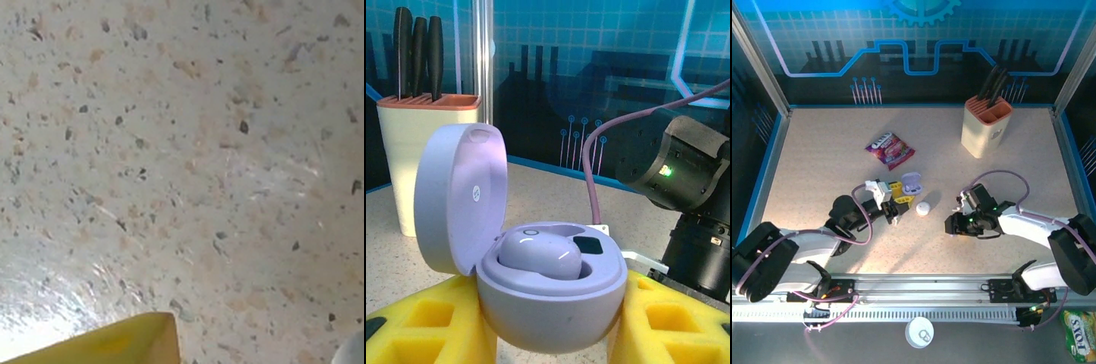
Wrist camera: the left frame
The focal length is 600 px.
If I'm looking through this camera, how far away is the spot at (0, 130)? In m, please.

0.149 metres

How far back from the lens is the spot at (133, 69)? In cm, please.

11.4 centimetres

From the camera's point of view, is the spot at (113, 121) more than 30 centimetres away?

no

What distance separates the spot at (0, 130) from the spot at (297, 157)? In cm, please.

8.1 centimetres

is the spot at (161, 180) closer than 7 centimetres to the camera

no

